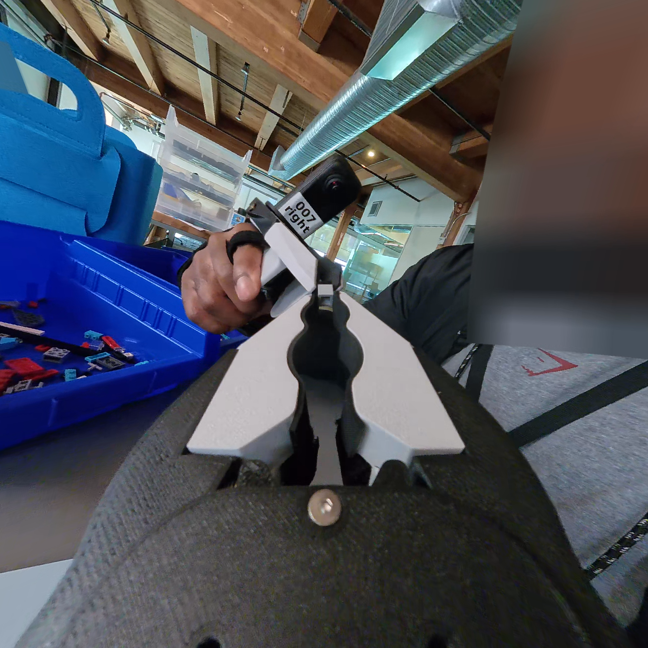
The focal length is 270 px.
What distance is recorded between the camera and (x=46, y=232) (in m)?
0.367

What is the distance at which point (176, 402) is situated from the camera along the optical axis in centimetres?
7.5

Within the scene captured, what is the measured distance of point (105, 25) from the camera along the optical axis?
4649 mm

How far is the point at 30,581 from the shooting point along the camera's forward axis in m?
0.138

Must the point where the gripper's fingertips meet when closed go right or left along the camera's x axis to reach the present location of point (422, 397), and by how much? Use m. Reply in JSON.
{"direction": "right", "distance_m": 0.028}

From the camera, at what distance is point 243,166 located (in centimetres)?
158.9

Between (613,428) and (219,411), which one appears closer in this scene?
(219,411)

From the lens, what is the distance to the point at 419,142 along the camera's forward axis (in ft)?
12.500

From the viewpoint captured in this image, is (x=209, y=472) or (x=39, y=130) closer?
(x=209, y=472)

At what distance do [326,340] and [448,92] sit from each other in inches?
165.53

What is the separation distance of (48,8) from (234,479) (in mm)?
7868

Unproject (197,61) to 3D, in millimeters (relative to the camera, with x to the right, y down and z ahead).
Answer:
(-1986, -4112, 4260)

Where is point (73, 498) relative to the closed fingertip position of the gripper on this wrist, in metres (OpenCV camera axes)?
(-0.166, 0.132, 0.028)

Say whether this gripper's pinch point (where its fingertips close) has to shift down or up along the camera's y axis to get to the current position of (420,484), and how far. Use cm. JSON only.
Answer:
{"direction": "down", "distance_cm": 5.2}

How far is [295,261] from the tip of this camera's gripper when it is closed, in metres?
0.027

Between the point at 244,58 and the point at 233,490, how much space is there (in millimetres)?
4381

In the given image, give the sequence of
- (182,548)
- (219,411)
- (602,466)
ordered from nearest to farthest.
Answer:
1. (182,548)
2. (219,411)
3. (602,466)

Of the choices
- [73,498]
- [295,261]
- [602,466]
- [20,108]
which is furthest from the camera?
[20,108]

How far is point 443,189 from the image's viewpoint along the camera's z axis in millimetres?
4371

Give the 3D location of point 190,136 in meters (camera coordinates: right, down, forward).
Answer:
(-0.711, -1.003, 1.452)

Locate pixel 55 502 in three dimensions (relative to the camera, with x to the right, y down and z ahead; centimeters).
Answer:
(-17.1, 11.4, 17.4)

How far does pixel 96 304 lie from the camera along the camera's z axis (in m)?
0.364

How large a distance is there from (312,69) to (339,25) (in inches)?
19.04

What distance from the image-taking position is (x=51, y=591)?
137 millimetres

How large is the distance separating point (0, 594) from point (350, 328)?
0.210 metres

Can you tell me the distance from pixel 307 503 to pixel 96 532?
0.039m

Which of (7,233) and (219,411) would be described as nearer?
(219,411)
